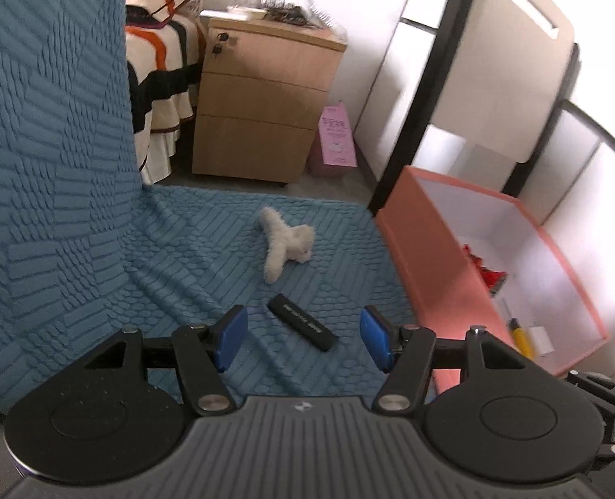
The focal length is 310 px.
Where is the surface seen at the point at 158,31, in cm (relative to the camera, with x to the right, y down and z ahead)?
(-38.3, -55.8, 56.9)

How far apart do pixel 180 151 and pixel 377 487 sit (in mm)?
1286

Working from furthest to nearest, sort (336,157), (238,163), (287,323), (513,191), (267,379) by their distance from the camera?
1. (336,157)
2. (238,163)
3. (513,191)
4. (287,323)
5. (267,379)

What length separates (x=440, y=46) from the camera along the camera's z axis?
0.36 meters

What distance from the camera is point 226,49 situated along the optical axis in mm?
767

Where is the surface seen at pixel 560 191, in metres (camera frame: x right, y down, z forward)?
(0.543, -0.118, 0.479)

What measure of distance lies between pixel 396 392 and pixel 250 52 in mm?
990

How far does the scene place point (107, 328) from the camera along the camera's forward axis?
26.4cm

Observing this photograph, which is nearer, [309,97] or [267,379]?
[267,379]

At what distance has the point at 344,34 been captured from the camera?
853mm

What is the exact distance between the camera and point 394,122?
1220 mm

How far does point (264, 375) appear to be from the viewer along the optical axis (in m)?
0.30

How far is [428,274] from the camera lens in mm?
382

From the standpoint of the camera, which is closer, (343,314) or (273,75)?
(343,314)

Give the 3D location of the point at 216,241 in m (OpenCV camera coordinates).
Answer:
(-0.123, -0.011, 0.403)

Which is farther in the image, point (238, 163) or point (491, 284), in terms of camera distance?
point (238, 163)

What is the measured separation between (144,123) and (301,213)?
1.104ft

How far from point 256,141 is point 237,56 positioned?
33.3cm

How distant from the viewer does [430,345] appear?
8.6 centimetres

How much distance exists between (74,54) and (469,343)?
1.126ft

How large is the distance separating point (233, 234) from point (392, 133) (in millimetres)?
1057

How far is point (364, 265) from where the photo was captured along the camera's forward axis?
444 mm

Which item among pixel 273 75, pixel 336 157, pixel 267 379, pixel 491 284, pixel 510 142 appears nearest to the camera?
pixel 267 379
